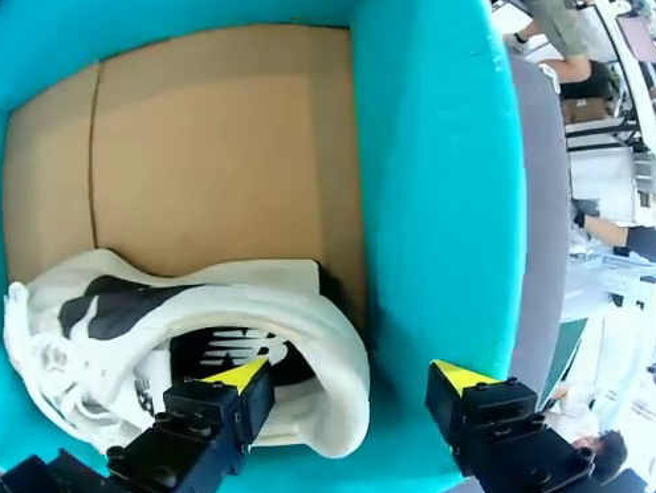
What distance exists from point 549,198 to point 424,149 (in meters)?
0.27

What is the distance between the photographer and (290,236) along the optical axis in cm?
19.5

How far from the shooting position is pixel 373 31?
0.467 ft

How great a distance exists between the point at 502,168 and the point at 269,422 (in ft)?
0.49

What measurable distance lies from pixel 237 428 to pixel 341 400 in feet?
0.13

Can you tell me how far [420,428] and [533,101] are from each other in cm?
37.4

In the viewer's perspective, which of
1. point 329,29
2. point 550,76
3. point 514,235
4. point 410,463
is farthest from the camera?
point 550,76

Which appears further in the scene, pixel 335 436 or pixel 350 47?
pixel 350 47

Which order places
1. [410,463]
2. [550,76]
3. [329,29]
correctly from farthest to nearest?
[550,76], [329,29], [410,463]

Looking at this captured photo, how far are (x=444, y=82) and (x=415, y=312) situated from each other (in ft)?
0.38

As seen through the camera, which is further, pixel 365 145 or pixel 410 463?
pixel 365 145

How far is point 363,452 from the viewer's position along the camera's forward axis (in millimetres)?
125

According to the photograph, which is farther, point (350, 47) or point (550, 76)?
point (550, 76)

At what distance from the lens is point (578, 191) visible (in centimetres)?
126.5

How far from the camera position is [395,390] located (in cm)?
17.7

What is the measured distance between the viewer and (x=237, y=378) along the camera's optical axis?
9.1cm

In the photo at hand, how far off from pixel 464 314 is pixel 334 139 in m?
0.15

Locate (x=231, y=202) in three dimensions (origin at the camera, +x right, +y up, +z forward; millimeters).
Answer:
(-66, 31, 182)

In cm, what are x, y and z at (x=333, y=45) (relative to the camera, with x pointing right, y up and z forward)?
(0.0, 15.8, 17.9)

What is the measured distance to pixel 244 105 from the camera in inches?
6.81

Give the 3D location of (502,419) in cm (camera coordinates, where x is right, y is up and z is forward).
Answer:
(5.0, -5.0, 5.8)

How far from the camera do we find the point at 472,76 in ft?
0.26

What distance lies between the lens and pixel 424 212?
4.96 inches
